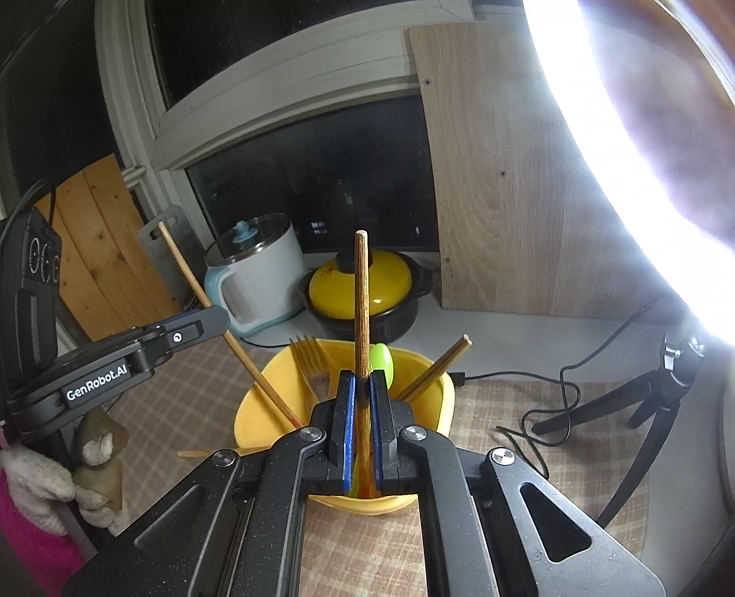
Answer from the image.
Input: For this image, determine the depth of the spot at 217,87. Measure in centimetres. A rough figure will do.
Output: Roughly 34 cm
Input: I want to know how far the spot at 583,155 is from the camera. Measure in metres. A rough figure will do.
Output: Roughly 0.22 m
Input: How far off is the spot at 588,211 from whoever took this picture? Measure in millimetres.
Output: Roughly 256 mm
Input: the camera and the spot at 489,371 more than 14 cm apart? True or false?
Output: True
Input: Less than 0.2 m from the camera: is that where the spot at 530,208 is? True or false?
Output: False
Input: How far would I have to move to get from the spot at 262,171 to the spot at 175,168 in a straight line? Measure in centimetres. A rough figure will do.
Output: Roughly 25 cm
